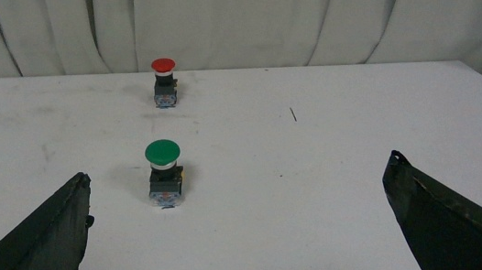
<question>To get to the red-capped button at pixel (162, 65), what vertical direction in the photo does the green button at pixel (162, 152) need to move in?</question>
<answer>up</answer>
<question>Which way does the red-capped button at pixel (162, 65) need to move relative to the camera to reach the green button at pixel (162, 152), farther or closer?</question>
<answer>closer</answer>
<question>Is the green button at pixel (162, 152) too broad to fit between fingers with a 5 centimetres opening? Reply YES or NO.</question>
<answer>NO</answer>
